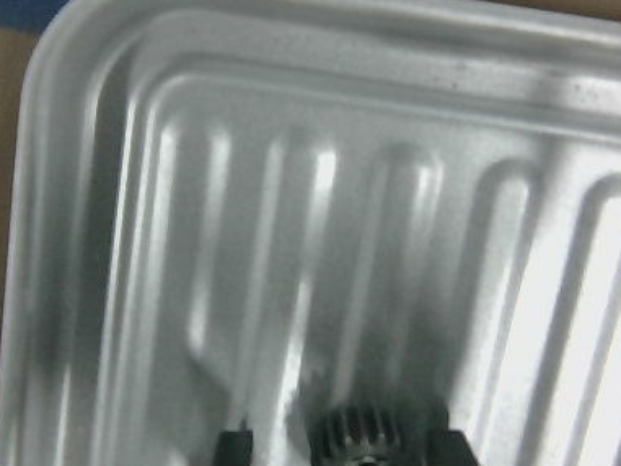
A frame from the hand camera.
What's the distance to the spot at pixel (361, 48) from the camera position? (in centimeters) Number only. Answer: 13.9
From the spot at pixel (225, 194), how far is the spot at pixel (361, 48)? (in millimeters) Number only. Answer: 38
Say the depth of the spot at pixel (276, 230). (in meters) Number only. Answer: 0.149
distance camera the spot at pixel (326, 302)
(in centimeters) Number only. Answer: 15.3
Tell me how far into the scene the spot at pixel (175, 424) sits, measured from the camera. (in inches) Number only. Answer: 6.3
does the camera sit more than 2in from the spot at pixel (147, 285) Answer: Yes.
